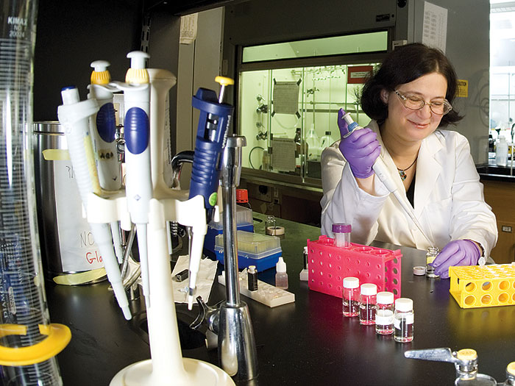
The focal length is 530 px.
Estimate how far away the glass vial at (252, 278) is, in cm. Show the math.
Edge pixels: (252, 265), (253, 291)
True size ≈ 5.9 cm
Size in pixels = √((253 - 252)² + (291 - 265)²) = 26 px
Depth = focal length · true size / size in pixels = 530 · 5.9 / 26 = 120.3 cm
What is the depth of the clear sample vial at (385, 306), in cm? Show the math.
Edge pixels: (385, 291), (384, 335)
True size ≈ 8.2 cm
Size in pixels = √((385 - 384)² + (335 - 291)²) = 44 px
Depth = focal length · true size / size in pixels = 530 · 8.2 / 44 = 98.8 cm
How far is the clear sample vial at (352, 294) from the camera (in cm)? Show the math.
Edge pixels: (351, 276), (350, 317)
True size ≈ 8.4 cm
Size in pixels = √((351 - 350)² + (317 - 276)²) = 41 px
Depth = focal length · true size / size in pixels = 530 · 8.4 / 41 = 108.6 cm
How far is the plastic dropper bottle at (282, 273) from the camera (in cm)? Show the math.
Edge pixels: (281, 256), (281, 289)
True size ≈ 7.8 cm
Size in pixels = 289 - 256 = 33 px
Depth = focal length · true size / size in pixels = 530 · 7.8 / 33 = 125.3 cm
